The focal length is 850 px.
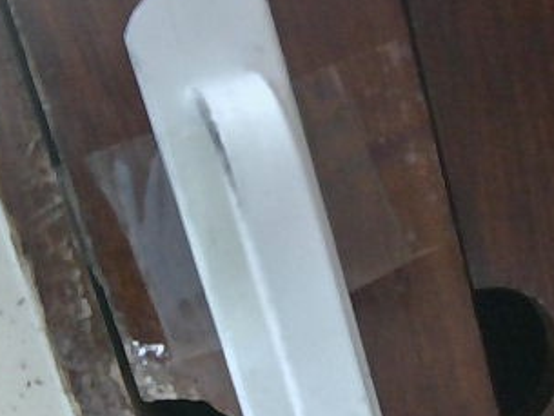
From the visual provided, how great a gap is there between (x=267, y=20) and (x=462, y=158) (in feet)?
0.178

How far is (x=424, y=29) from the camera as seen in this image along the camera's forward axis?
185 mm

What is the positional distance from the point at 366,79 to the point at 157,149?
4.7 cm

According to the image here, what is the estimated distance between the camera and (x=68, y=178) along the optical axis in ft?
0.582

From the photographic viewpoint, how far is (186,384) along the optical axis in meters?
0.187

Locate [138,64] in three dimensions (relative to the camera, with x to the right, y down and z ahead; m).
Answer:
(-0.027, -0.029, 0.172)

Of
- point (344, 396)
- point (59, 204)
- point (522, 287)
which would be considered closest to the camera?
point (344, 396)

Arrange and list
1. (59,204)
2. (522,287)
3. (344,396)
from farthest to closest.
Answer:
1. (522,287)
2. (59,204)
3. (344,396)

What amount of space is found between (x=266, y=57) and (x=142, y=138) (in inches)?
1.20

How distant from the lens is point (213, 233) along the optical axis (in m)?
0.175

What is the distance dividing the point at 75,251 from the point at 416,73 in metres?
0.082

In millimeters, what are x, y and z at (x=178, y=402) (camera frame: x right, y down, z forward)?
(-21, 43, 189)

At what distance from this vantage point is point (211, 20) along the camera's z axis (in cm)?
17.2

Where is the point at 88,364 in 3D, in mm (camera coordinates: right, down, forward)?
(-40, 33, 184)

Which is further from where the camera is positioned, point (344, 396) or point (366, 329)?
point (366, 329)

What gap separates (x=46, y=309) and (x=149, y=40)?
0.198 ft

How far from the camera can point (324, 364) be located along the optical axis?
155mm

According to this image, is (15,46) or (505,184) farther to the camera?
(505,184)

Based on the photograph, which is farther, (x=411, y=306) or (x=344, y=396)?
(x=411, y=306)

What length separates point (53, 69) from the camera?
0.174 metres

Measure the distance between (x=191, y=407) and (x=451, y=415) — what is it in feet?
0.201

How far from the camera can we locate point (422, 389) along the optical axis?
7.77 inches

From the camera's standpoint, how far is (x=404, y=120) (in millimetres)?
187
